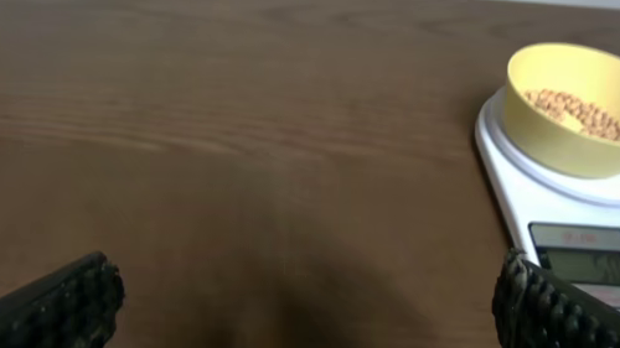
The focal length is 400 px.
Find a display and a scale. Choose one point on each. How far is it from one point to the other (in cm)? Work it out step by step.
Display: pixel (597, 268), depth: about 25.3 cm
Scale: pixel (610, 230), depth: about 27.2 cm
Offset across the image: about 3.0 cm
Depth offset = 27.2 - 25.3 = 1.9 cm
Total distance = sqrt(offset across the image^2 + depth offset^2) = sqrt(3.0^2 + 1.9^2) = 3.6 cm
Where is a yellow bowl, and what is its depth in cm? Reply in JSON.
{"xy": [579, 71], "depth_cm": 33.7}
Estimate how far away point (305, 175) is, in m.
0.31
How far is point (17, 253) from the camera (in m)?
0.25
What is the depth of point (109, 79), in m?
0.38
